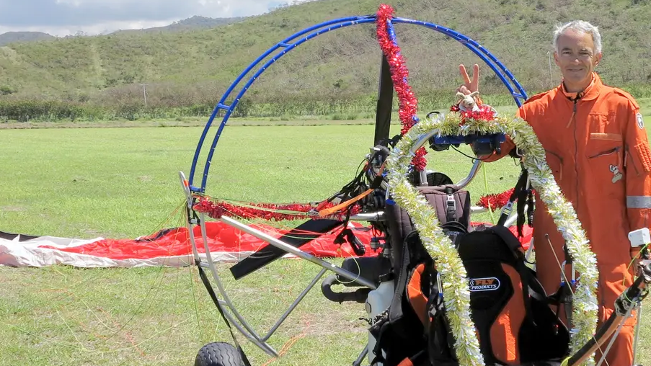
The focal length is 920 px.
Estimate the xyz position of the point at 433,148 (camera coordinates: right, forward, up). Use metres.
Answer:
(0.62, 5.21, 0.19)

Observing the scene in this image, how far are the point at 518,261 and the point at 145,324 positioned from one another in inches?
173

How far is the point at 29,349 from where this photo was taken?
7.45 m

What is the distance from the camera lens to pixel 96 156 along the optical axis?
28.4 metres

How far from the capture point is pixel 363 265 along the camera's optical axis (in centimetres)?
538

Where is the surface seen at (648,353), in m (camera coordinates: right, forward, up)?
(2.42, 6.72, -1.28)

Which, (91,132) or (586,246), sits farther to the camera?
(91,132)

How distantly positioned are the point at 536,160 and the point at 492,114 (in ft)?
1.11

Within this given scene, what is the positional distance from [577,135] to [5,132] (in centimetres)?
4772

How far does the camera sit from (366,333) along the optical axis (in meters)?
7.75

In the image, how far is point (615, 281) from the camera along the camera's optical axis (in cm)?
475

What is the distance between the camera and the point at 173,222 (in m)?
14.1

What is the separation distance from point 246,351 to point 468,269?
343 centimetres

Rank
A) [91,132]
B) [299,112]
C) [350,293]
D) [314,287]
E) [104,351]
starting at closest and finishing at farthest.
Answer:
[350,293], [104,351], [314,287], [91,132], [299,112]

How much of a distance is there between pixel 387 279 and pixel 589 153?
1395mm

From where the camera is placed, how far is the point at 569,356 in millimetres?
4496

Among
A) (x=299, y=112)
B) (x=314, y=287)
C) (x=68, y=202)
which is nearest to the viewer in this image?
(x=314, y=287)

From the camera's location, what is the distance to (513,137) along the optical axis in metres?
4.86

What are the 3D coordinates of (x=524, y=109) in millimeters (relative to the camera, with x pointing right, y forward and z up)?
(1137, 5176, 422)

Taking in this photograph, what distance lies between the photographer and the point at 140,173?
22451mm

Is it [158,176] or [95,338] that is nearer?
[95,338]

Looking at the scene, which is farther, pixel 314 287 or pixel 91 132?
pixel 91 132

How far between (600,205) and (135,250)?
23.5 ft
